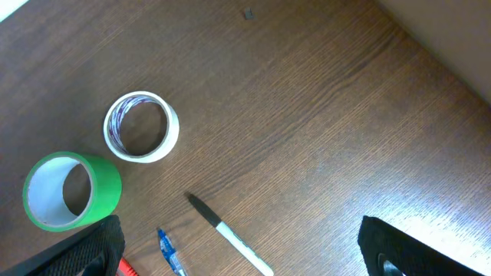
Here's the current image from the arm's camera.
Input: If this photo were rotated a quarter turn anticlockwise, which part would the blue pen at pixel (167,250) end up in, bottom or top?
Output: Bottom
Input: If I nudge the green tape roll at pixel (50,215) closer to the blue pen at pixel (167,250), which way does it travel in the photo, left or right?
Output: Right
